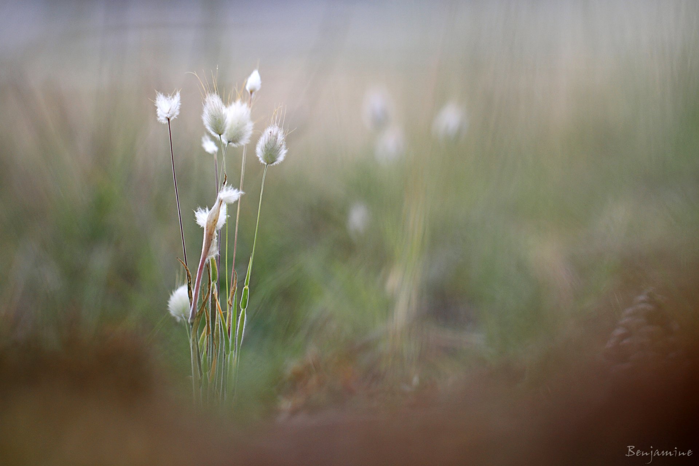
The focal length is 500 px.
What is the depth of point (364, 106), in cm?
31.3
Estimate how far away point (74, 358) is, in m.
0.263
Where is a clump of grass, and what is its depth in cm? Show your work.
Pixel: (212, 307)
Opposite edges: (209, 402), (257, 70)
Size in pixels = sqrt((257 - 209)**2 + (402 - 70)**2) = 335 px
Physical size ~ 18.7 cm
Depth = focal length * physical size / size in pixels = 500 * 18.7 / 335 = 27.9 cm
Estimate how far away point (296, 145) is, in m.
0.303
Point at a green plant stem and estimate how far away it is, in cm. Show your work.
Pixel: (246, 286)
Opposite edges: (233, 395), (265, 165)
Size in pixels = sqrt((265 - 233)**2 + (395 - 165)**2) = 232 px
Physical size ~ 13.2 cm
Depth = focal length * physical size / size in pixels = 500 * 13.2 / 232 = 28.4 cm
